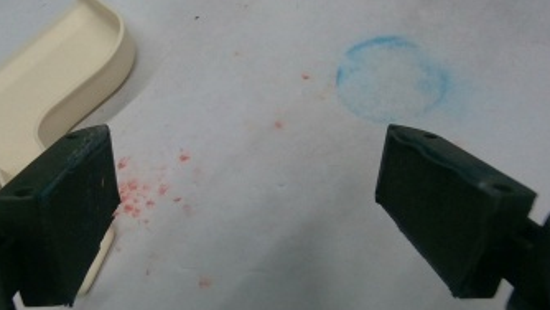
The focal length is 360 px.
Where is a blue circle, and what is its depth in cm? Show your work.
Pixel: (392, 83)
Endpoints: (338, 92), (436, 65)
Size in the image = sqrt((436 - 338)^2 + (92 - 65)^2) = 102 px
True size: about 4.3 cm
Depth = focal length * true size / size in the image = 360 * 4.3 / 102 = 15.2 cm
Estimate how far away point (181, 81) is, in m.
0.192
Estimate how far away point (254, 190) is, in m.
0.150
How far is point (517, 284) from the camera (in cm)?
6.7
